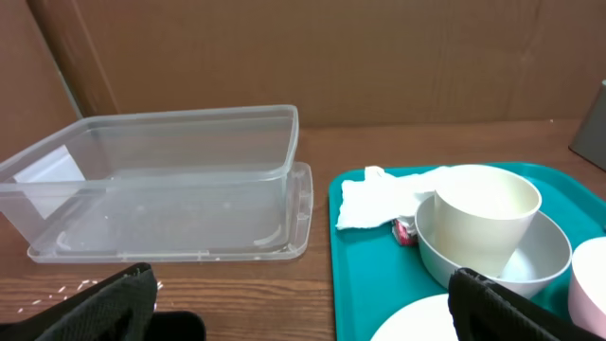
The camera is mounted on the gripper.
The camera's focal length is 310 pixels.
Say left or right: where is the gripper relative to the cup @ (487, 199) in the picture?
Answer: Left.
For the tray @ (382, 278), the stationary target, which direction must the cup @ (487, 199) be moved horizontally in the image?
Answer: Left.
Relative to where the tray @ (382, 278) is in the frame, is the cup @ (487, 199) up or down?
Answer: Up.
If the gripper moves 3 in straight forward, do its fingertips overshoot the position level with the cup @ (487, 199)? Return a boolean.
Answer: False
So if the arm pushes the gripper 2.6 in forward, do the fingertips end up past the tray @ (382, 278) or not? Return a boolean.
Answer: False
